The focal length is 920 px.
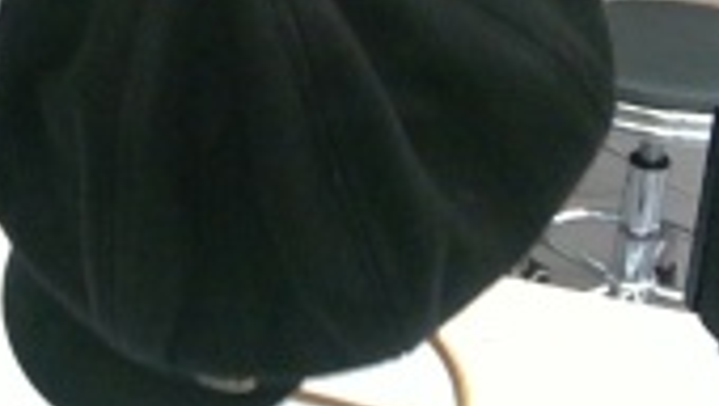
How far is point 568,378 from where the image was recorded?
428 mm

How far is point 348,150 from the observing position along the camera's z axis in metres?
0.237

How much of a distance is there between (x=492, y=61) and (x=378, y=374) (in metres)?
0.206

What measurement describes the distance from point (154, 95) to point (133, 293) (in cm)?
5.9

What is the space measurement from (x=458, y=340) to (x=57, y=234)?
22.9 cm

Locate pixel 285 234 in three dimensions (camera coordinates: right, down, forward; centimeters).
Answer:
(-2.0, 0.8, 24.2)

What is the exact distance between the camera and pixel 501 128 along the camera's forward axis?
259mm

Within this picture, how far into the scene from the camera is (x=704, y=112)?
1.005 meters

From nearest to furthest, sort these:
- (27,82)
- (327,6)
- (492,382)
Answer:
(327,6) < (27,82) < (492,382)

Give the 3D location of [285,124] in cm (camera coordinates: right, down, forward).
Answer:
(-1.9, -2.0, 23.3)

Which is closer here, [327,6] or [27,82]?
[327,6]

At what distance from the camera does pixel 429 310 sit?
0.839 ft

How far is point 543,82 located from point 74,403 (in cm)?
20.6

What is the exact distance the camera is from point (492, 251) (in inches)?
10.47

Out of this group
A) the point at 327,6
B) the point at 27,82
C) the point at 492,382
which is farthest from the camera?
the point at 492,382

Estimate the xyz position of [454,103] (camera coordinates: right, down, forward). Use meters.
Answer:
(0.025, -0.027, 0.255)

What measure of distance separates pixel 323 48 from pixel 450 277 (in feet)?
0.236

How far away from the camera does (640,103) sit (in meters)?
1.015

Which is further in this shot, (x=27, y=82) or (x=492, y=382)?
(x=492, y=382)

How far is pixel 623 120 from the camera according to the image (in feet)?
3.360

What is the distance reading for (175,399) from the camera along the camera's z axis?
0.327 metres

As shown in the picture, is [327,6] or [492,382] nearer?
[327,6]

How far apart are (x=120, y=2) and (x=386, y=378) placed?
0.237 metres
